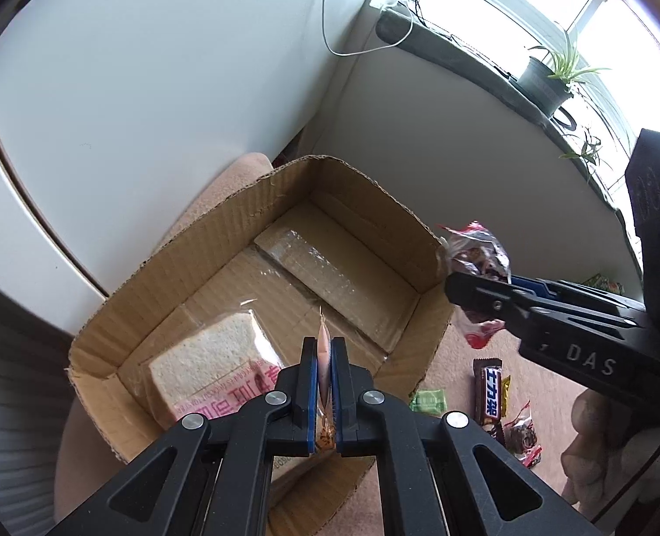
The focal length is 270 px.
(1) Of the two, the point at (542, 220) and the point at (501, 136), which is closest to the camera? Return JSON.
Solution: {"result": "point at (501, 136)"}
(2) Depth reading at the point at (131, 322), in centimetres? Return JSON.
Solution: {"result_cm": 14.3}
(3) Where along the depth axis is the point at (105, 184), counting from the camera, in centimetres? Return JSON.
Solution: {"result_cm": 12.1}
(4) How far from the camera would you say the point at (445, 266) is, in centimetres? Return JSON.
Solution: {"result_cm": 14.2}
